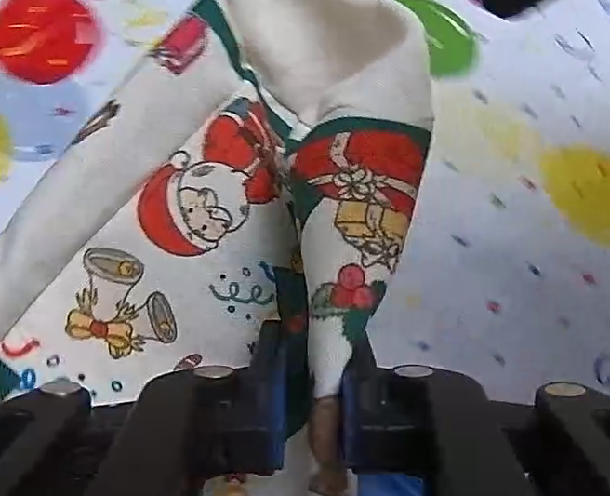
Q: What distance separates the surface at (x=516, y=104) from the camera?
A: 0.250 m
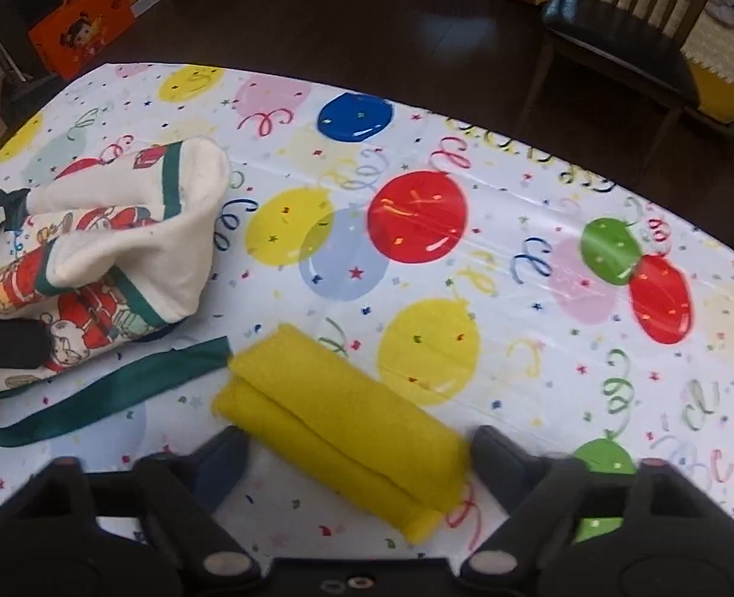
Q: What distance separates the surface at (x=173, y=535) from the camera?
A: 0.059 m
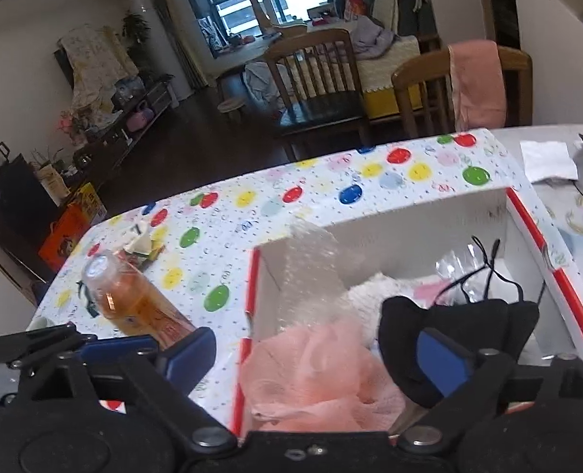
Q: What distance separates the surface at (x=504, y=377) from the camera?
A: 0.071 m
